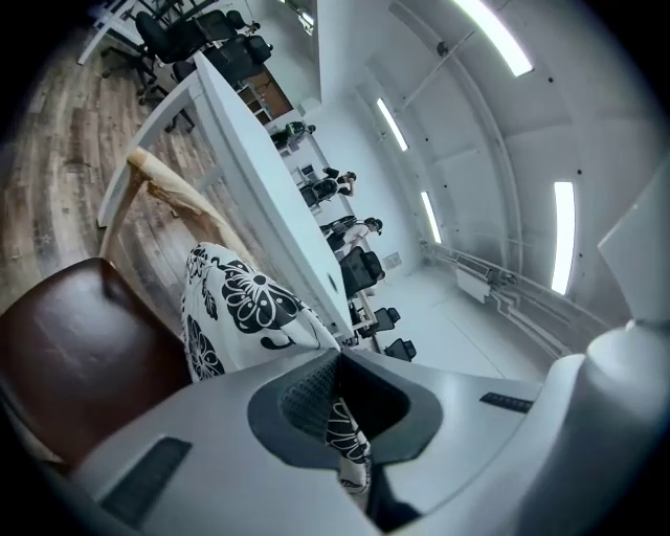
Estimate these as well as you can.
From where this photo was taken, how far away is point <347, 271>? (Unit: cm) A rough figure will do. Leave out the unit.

181

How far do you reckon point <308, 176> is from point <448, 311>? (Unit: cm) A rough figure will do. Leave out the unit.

399

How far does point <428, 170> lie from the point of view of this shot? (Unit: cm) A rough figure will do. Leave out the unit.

281

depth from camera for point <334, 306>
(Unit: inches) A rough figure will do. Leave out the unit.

15

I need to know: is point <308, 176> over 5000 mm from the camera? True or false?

false

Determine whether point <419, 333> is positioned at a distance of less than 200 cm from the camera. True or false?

false

